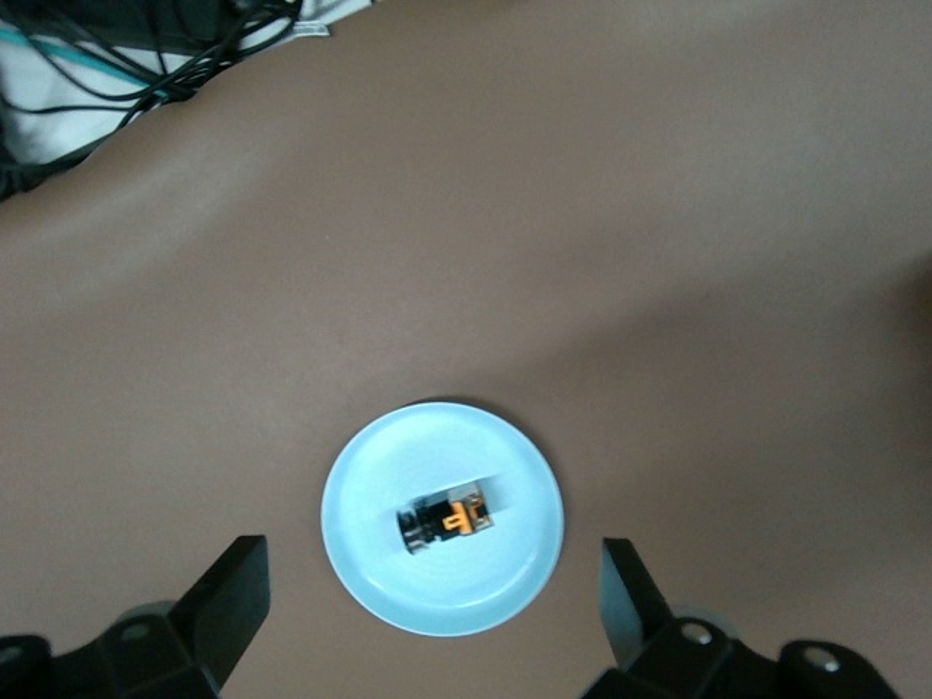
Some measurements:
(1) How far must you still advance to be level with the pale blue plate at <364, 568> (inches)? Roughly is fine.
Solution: Around 11 in to go.
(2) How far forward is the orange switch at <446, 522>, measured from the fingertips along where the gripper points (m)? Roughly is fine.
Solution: 0.24 m more.
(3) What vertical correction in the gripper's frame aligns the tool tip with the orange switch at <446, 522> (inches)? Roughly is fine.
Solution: The up/down move of the end effector in its own frame that lines it up with the orange switch at <446, 522> is 3 in down.
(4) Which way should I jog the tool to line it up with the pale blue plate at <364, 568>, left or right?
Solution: The pale blue plate at <364, 568>? left.
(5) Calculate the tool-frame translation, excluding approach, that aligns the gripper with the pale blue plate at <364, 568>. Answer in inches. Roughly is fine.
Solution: It's 3 in to the left and 5 in down in the gripper's frame.
